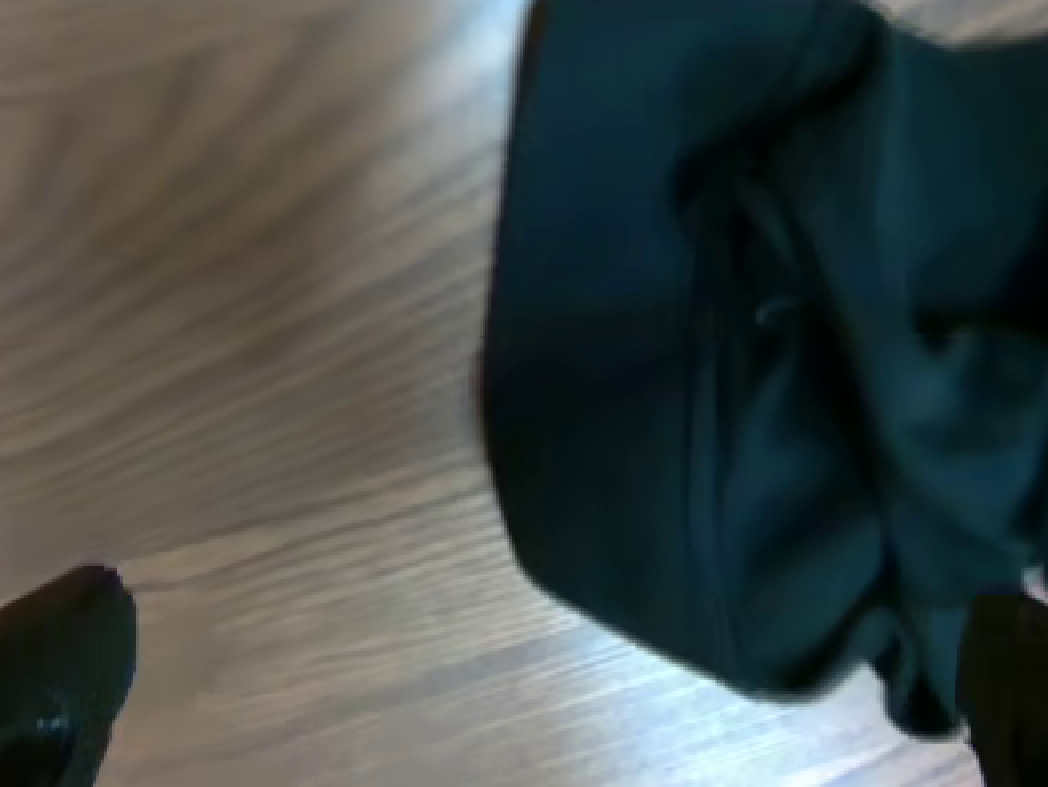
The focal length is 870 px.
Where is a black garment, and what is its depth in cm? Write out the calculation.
Pixel: (966, 214)
Endpoints: (936, 732), (950, 49)
Size in the image = √((950 − 936)² + (732 − 49)²) = 683 px
Real size ≈ 17.6 cm
Distance from the camera = focal length × real size ÷ size in the image = 870 × 17.6 ÷ 683 = 22.4 cm
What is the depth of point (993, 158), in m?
0.220
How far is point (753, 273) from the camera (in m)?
0.217
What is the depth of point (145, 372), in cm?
23.0
